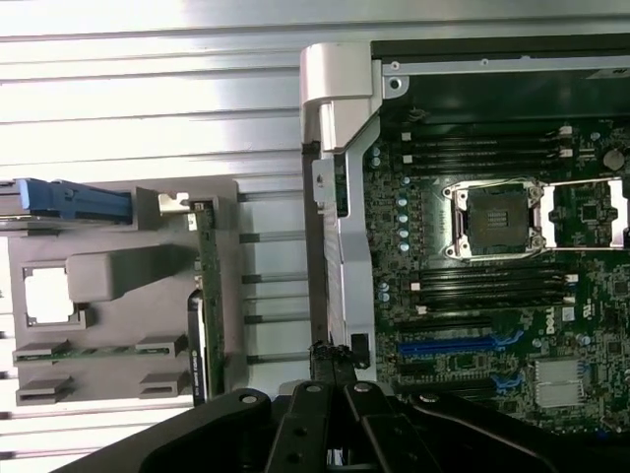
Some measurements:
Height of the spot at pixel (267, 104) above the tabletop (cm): 0
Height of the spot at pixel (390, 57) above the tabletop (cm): 17
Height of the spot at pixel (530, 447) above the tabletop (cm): 30
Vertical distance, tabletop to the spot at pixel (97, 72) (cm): 0
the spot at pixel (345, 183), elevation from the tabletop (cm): 15
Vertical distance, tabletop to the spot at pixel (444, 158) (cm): 2
